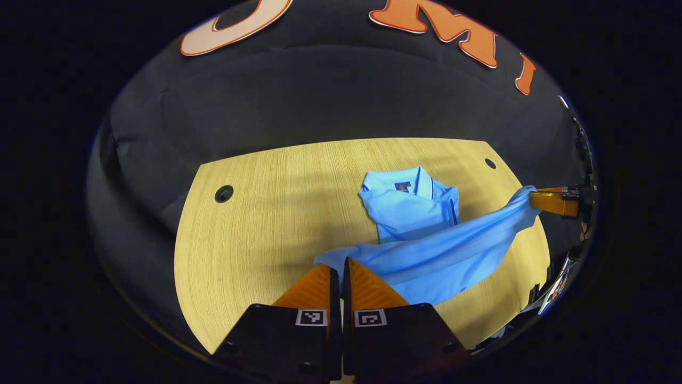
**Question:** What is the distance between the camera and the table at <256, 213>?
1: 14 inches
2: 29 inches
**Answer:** 1: 14 inches

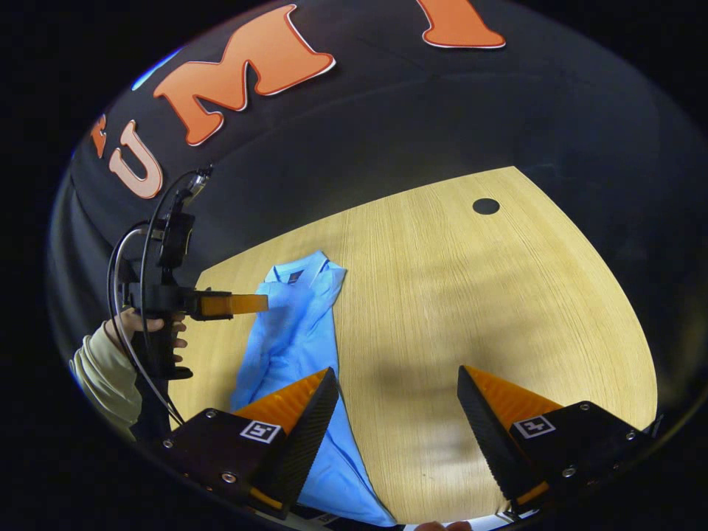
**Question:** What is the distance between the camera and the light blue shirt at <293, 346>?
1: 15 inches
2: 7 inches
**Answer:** 1: 15 inches

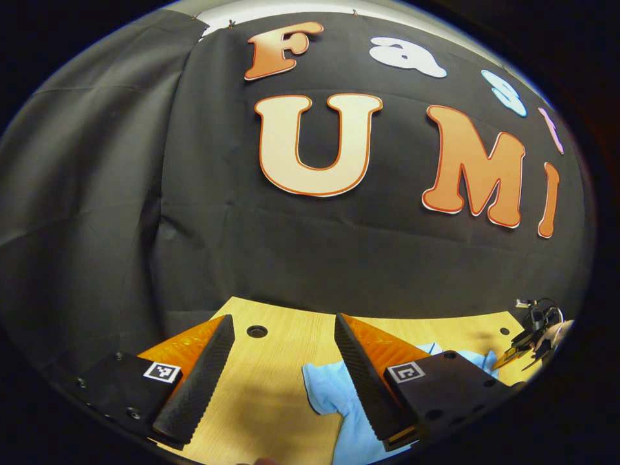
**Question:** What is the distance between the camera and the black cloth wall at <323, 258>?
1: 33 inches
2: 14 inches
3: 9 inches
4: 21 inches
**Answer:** 4: 21 inches

